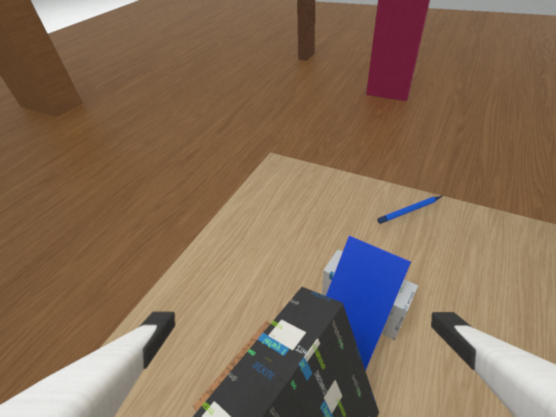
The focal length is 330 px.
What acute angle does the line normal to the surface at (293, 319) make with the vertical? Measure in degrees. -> 19
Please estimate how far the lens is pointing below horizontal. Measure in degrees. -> 45
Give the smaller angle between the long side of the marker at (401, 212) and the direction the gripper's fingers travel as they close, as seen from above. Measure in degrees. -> 24
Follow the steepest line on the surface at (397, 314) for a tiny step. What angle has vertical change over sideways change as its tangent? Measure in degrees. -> 90
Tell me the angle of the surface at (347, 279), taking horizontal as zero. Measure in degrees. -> 48
